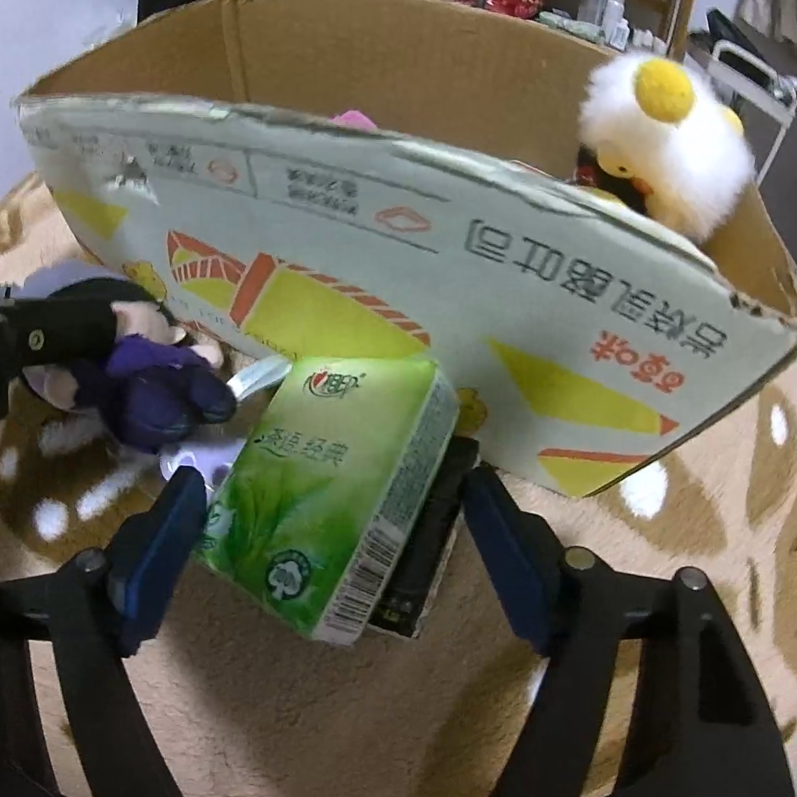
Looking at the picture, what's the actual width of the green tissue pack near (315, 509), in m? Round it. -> About 0.05 m across.
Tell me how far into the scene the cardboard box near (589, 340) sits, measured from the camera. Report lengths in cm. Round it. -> It's about 8 cm away.
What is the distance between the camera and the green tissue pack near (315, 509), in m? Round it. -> 0.10 m or so.
